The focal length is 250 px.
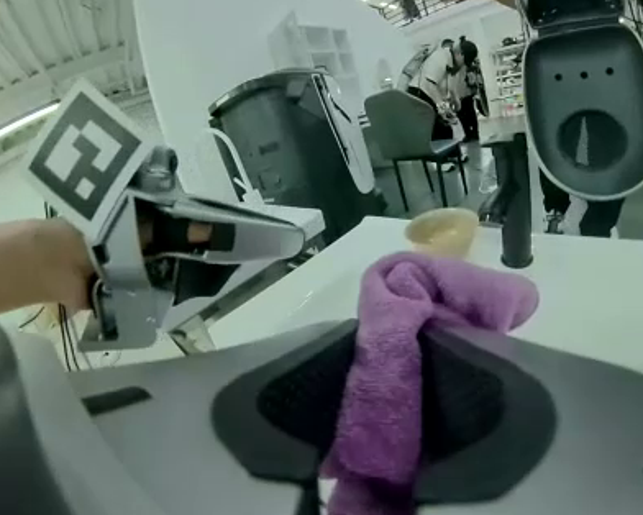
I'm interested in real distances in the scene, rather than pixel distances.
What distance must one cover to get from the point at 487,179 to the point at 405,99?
0.983 meters

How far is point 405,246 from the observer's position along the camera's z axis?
397mm

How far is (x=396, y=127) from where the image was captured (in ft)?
3.570

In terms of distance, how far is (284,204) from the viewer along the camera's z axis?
46.13 inches

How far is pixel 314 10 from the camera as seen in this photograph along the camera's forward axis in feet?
5.761

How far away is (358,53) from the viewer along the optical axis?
216.9cm

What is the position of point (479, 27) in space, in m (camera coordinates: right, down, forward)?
(2.552, -3.928, 2.445)

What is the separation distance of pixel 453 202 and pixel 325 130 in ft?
2.960

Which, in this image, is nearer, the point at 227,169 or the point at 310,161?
the point at 310,161

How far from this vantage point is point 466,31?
264.8 cm

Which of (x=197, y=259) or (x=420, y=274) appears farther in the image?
(x=197, y=259)

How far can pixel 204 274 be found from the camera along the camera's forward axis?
0.619ft

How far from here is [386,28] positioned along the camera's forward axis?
2.432 metres

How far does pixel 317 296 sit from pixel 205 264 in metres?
0.233

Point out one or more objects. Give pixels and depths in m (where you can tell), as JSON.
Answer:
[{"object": "purple cloth", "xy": [394, 389]}, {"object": "faucet", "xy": [517, 199], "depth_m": 0.208}, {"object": "bowl", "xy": [443, 228], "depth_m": 0.358}]

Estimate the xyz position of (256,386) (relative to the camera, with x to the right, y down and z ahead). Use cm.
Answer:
(-1.8, 3.5, 6.8)

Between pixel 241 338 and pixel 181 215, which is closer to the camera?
pixel 181 215

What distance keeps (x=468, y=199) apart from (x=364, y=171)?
2.252 feet
